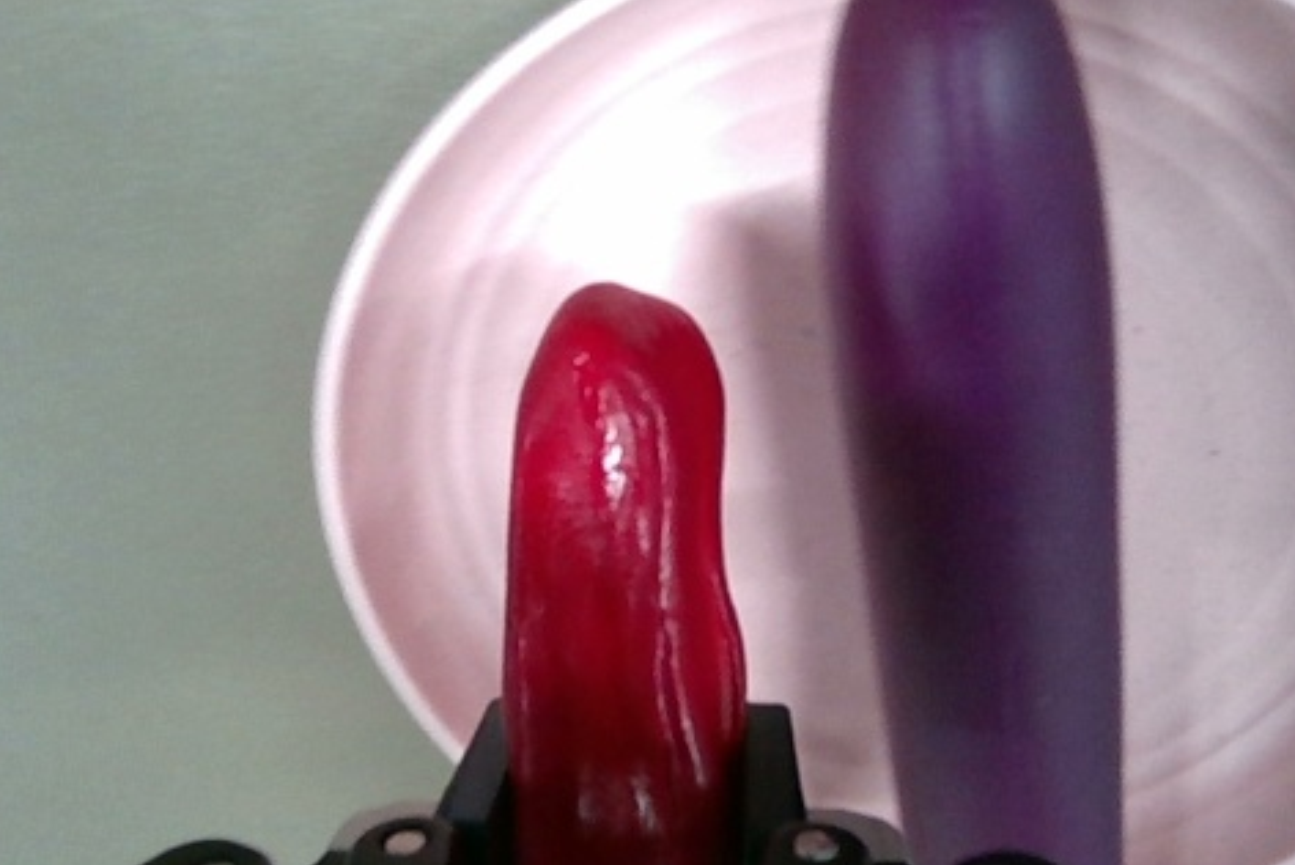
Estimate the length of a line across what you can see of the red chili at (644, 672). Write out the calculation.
Actual size ≈ 2.9 cm
Opposite edges: (505, 664), (744, 678)
Size in the image = √((744 − 505)² + (678 − 664)²) = 239 px
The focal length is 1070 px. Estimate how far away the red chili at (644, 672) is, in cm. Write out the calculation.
Distance from the camera = focal length × actual size / size in the image = 1070 × 2.9 / 239 = 13.0 cm
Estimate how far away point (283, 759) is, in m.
0.255
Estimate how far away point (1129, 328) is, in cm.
17.4
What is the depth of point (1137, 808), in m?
0.207
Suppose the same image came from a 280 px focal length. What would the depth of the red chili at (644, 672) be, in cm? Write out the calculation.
Distance from the camera = focal length × actual size / size in the image = 280 × 2.9 / 239 = 3.4 cm
